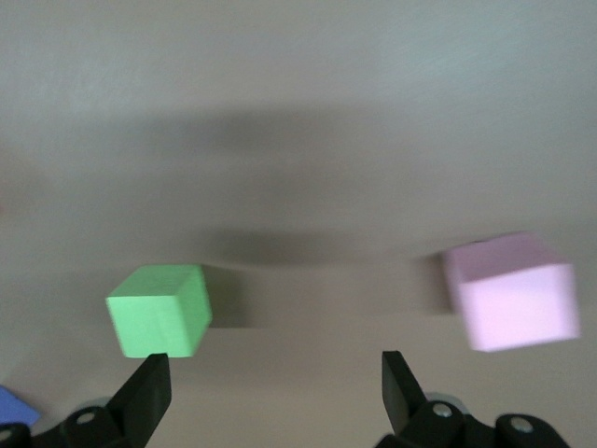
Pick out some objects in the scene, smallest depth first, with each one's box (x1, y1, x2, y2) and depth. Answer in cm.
pink cube: [444, 233, 580, 352], 24.7 cm
green cube: [106, 265, 212, 357], 28.5 cm

